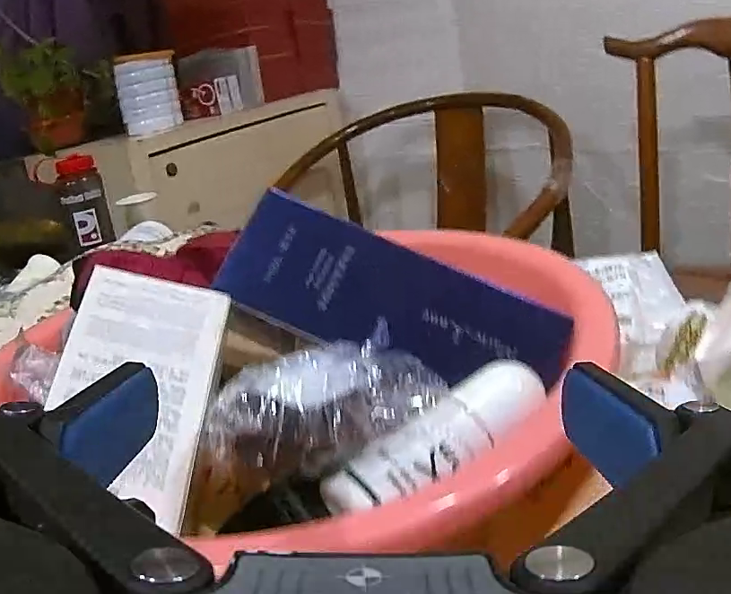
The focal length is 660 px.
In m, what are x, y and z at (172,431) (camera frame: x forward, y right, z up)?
(0.255, -0.075, -0.054)

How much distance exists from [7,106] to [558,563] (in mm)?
1546

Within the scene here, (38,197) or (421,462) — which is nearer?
(421,462)

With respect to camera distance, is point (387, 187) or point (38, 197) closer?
point (38, 197)

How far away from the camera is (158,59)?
4.054ft

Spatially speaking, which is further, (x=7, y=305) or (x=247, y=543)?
(x=7, y=305)

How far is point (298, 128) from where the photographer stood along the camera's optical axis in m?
1.487

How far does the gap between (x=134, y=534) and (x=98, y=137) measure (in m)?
1.470

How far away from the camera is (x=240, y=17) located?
1.373 metres

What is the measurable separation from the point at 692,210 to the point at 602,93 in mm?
314

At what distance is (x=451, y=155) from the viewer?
1458 millimetres

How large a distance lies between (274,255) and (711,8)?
1204mm

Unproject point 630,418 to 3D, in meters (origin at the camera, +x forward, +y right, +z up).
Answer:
(0.106, 0.044, -0.021)

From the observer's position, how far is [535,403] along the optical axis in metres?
0.264

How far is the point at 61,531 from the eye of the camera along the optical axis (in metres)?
0.066

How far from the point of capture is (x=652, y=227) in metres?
1.001

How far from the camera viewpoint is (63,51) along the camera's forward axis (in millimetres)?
1323
